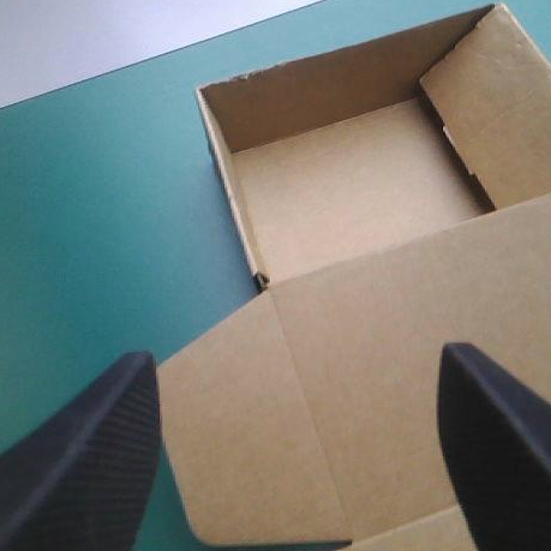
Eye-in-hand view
(1) How far ahead of the fingertips, along the approach axis, is the box @ (357, 191) in mm?
Solution: 390
(2) How big is the sideways gap from the hand to the box @ (357, 191), and which way in mm?
Solution: 58 to the right
